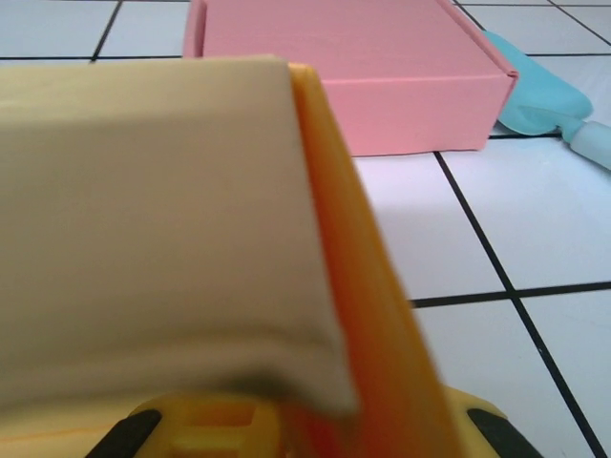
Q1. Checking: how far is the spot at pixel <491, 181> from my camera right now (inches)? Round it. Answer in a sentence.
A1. The range from the camera to the spot at pixel <491, 181> is 7 inches.

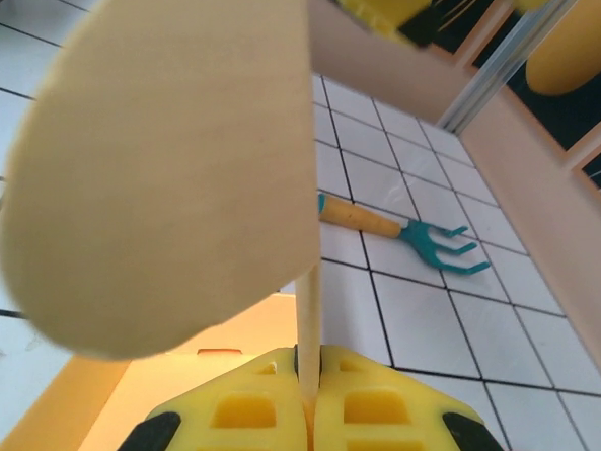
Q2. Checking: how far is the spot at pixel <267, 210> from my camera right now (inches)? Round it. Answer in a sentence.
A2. The range from the camera to the spot at pixel <267, 210> is 2 inches.

